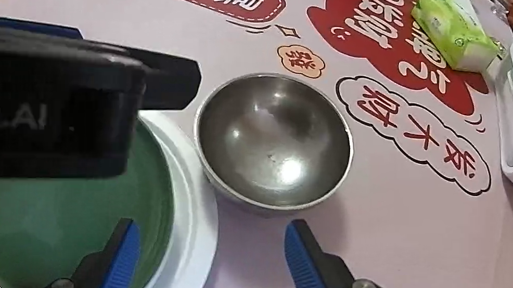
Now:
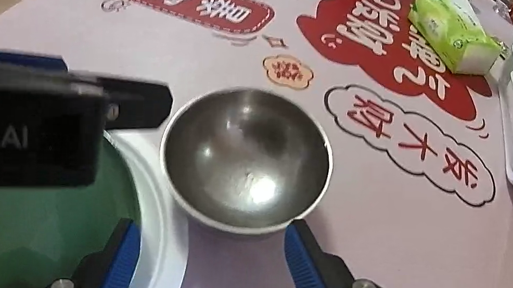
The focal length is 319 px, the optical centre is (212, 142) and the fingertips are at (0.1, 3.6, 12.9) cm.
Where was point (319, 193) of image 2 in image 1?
[342, 175]
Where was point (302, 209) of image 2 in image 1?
[326, 190]
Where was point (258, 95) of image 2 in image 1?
[286, 82]
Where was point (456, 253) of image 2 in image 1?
[456, 238]
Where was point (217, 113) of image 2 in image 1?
[246, 97]
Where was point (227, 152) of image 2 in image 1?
[255, 134]
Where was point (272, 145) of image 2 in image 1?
[297, 129]
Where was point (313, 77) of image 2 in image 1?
[325, 66]
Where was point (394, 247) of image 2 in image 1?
[401, 230]
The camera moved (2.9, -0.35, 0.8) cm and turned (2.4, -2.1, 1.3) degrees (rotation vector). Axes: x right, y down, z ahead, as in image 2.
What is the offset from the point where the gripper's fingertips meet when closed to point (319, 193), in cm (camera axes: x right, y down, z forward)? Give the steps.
Match in image 1: (342, 175)
Lens distortion: too large to triangulate
Depth ~ 18.5 cm
Right of the camera ~ 6.5 cm
Down from the camera ~ 3.1 cm
From the fingertips = (right, down, depth) - fingertips = (6.5, 3.1, 18.5) - (0.1, 3.6, 12.9) = (6.4, -0.5, 5.6) cm
Is that point where the fingertips would close? no
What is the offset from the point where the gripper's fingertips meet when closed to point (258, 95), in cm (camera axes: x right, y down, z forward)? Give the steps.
Match in image 1: (286, 82)
Lens distortion: small
With the camera's turn undone = (286, 82) rotated by (-2.4, 2.1, -1.3) degrees = (297, 93)
Shift in x = 297 - 258 = 39 px
Pixels from centre = 297 - 212 = 85 px
Depth = (focal length * move right - pixels from centre * move ahead) / shift = (319 * 2.9 - 85 * 0.8) / 39 = (925.1 - 68) / 39 = 857.1 / 39 = 22.0 cm
Right of the camera = (x - centre x) * depth / focal length = (258 - 212) * 22.0 / 319 = 3.2 cm
Down from the camera = (y - centre y) * depth / focal length = (95 - 142) * 22.0 / 319 = -3.2 cm
From the fingertips = (right, down, depth) - fingertips = (3.2, -3.2, 22.0) - (0.1, 3.6, 12.9) = (3.1, -6.8, 9.1) cm
Is that point where the fingertips would close? no
